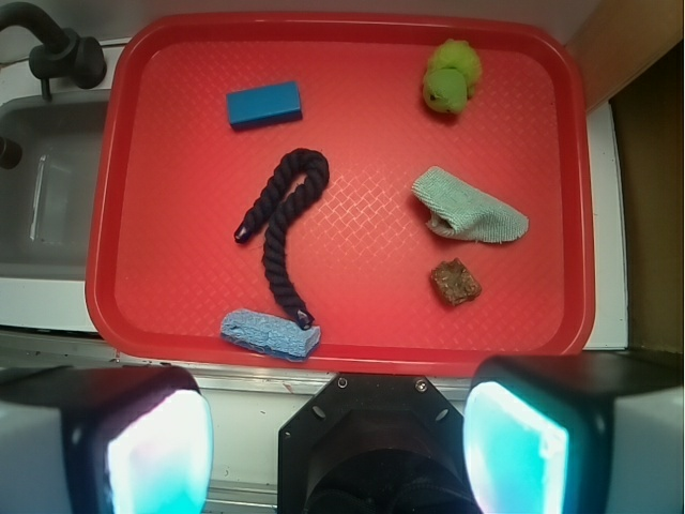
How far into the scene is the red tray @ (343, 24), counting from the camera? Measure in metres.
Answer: 0.291
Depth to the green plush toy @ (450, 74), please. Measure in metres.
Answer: 0.272
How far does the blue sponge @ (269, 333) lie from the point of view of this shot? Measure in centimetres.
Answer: 26.4
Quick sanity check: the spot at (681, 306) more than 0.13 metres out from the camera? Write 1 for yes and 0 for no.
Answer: 1
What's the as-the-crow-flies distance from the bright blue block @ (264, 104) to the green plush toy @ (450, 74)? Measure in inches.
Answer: 5.9
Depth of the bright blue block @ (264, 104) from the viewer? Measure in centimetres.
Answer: 28.9
